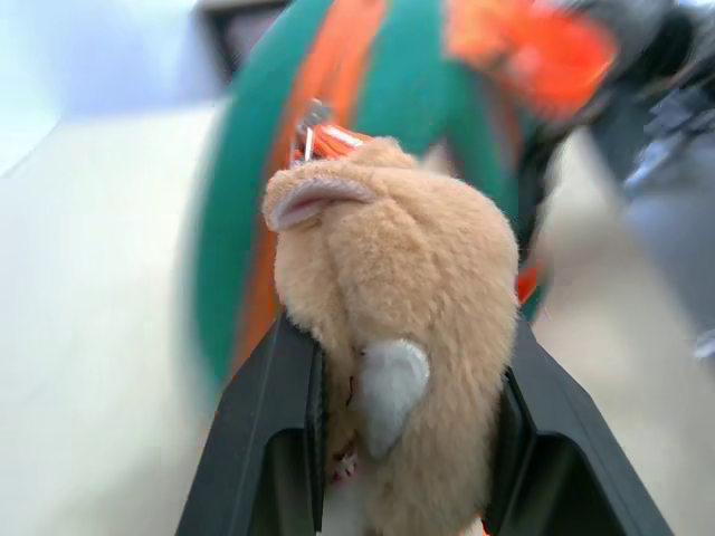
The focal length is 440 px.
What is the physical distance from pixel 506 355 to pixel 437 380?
0.038 ft

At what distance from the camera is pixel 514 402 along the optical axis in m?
0.062

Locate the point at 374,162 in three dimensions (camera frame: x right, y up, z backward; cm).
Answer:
(0.3, 2.2, -8.8)

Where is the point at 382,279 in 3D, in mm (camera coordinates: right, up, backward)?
(4, -2, -66)

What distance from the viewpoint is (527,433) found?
0.060 m

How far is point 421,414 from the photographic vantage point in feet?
0.205

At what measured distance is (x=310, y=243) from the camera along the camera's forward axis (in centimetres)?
7.7

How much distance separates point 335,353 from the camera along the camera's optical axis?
69 millimetres

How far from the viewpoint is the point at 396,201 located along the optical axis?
2.85 inches

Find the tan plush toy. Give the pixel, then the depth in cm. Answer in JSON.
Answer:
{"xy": [401, 324], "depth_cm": 6.4}

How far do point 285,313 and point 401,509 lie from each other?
3.6cm

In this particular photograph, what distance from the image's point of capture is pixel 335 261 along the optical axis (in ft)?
0.236

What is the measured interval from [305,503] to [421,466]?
0.019 m

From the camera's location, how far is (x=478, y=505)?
0.064 meters
